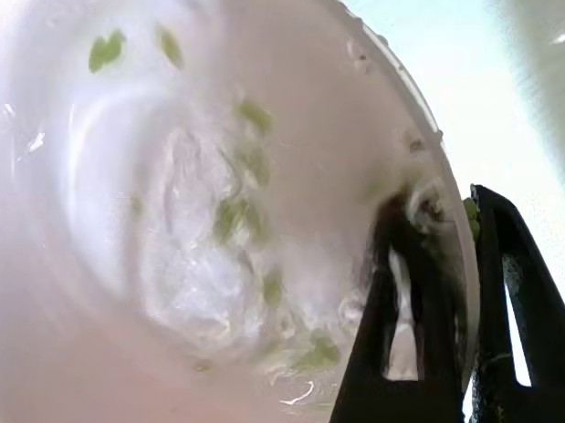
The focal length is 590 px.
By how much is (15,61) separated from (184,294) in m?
0.077

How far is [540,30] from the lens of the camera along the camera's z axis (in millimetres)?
303

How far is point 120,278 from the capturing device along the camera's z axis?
0.637 ft

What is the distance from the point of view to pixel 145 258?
0.621 ft

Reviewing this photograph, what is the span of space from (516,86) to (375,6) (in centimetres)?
9.4

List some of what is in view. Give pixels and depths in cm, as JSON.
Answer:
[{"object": "bowl", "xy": [85, 219], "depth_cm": 18.9}]

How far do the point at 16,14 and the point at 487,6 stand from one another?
0.795 feet

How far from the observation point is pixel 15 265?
0.189 meters

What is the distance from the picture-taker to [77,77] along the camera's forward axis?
0.172m

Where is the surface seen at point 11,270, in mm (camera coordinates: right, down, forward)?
(-77, 17, 189)

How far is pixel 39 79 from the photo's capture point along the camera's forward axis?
0.173 metres

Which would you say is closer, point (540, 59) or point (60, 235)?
point (60, 235)

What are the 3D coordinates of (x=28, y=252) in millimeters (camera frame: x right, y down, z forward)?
(-73, 12, 190)

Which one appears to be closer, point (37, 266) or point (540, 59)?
point (37, 266)

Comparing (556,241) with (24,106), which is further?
(556,241)

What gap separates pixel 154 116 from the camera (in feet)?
0.568

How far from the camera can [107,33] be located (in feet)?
0.531

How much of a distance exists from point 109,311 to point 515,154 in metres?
0.240
